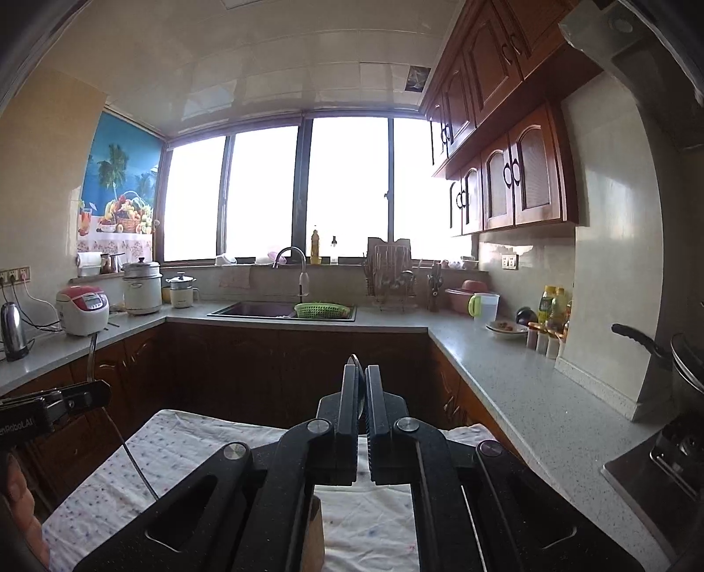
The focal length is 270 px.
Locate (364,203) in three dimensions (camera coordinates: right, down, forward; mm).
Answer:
(45, -708, 1872)

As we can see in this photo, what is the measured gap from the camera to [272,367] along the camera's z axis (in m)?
1.278

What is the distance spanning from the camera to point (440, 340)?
1.031 m

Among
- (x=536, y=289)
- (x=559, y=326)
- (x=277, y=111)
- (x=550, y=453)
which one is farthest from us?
(x=277, y=111)

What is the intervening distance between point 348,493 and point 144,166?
2.547m

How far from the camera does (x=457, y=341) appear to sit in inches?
39.30

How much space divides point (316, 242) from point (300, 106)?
1.139 meters

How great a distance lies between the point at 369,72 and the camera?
47.96 inches

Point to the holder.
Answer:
(314, 528)

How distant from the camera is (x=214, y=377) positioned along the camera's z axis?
1300 millimetres

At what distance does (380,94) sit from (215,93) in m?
1.173

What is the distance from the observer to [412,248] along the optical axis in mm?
1893

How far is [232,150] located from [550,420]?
2492 millimetres

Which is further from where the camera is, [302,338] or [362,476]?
[302,338]

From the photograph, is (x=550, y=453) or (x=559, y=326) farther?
(x=559, y=326)

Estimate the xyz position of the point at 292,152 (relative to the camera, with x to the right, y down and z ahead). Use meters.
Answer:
(-0.503, -1.147, 1.820)

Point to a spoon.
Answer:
[361, 379]

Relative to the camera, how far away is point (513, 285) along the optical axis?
1371 mm

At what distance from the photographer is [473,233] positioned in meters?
1.355
